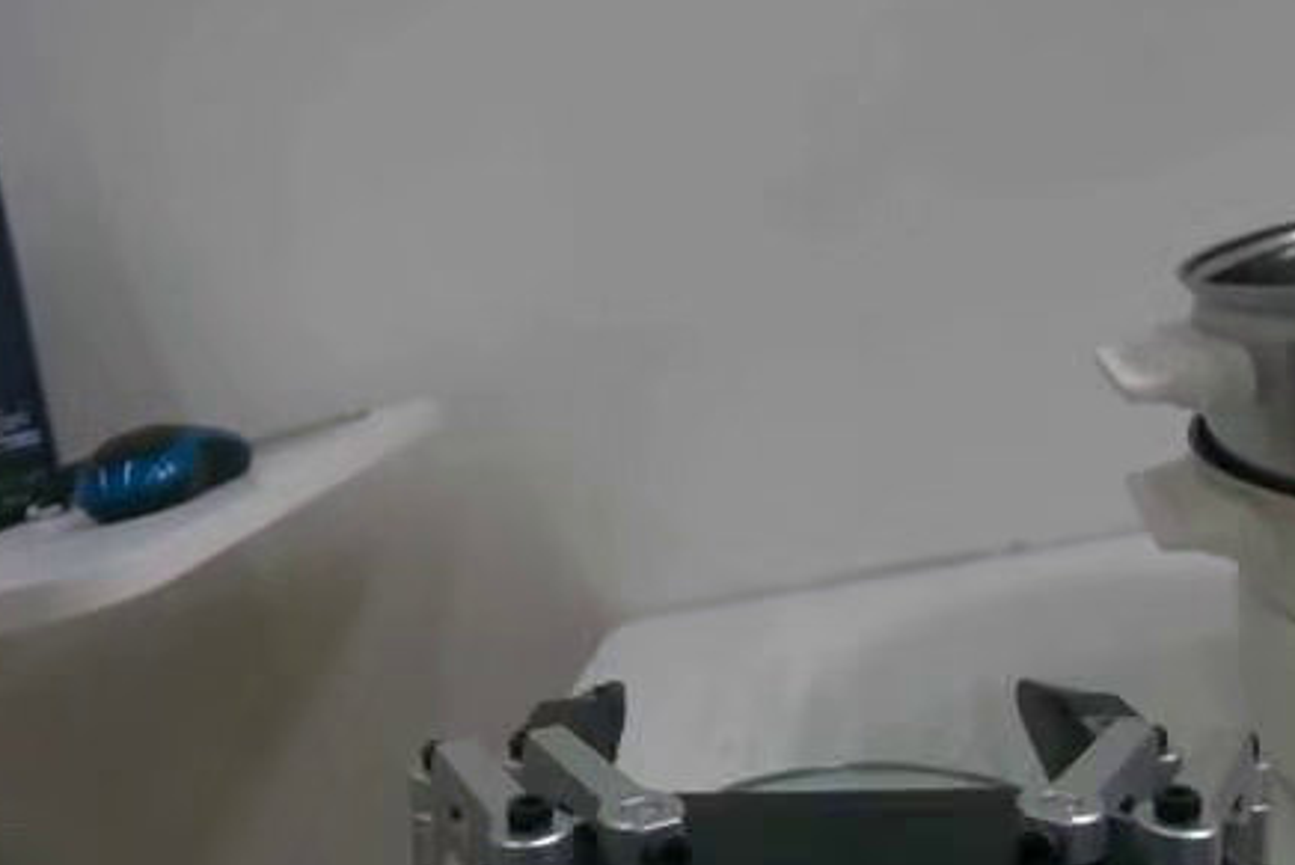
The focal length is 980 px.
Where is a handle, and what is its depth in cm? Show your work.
Position in the image: (1183, 367)
Opposite edges: (1100, 367), (1251, 367)
Size in the image = 1251 - 1100 = 151 px
Real size ≈ 5.8 cm
Depth = focal length × real size / size in the image = 980 × 5.8 / 151 = 37.6 cm
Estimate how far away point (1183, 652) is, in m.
0.54
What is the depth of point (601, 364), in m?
0.74
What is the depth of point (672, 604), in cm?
78.0
